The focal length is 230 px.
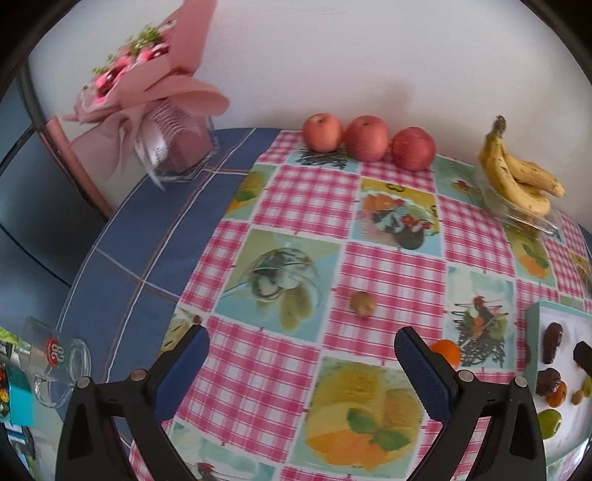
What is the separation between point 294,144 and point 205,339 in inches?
14.95

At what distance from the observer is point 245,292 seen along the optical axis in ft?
0.791

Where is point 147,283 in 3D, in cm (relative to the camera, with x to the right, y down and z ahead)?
(-20.7, 3.1, 25.8)

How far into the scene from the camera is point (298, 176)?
32.1 centimetres

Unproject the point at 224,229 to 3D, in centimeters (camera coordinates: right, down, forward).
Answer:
(-9.9, -4.0, 28.8)

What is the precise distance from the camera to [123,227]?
0.321 metres

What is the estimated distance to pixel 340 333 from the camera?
21.0 centimetres

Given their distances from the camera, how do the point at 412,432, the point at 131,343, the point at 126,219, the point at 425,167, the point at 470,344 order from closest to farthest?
1. the point at 412,432
2. the point at 470,344
3. the point at 131,343
4. the point at 425,167
5. the point at 126,219

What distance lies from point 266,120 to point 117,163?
1.022 ft

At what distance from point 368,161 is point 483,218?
209 millimetres

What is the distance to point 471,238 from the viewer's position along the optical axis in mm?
242

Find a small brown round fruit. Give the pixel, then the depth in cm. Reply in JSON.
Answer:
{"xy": [363, 303], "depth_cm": 20.4}

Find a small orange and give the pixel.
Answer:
(446, 350)

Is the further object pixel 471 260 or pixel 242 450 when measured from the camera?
pixel 471 260

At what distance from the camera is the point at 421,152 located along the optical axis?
0.923ft

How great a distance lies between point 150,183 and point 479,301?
23.19 inches

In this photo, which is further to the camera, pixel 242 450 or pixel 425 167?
pixel 425 167

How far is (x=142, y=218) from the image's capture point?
0.326 meters

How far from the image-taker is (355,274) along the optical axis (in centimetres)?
23.9
